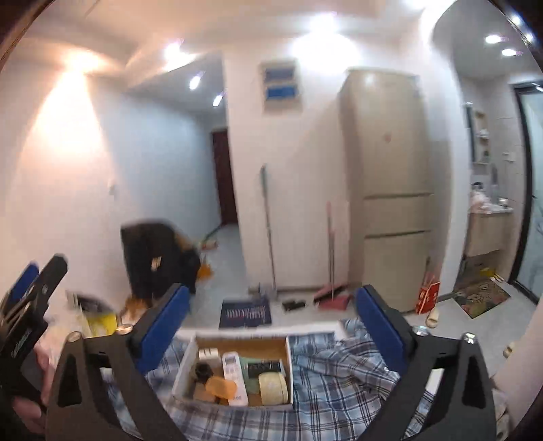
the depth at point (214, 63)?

Maybe 1.66 m.

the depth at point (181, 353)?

Maybe 0.42 m.

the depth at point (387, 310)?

Maybe 0.08 m.

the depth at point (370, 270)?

Maybe 1.26 m.

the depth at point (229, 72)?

Maybe 1.46 m.

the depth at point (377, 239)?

Maybe 1.20 m.

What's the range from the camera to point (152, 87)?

Roughly 1.82 m.

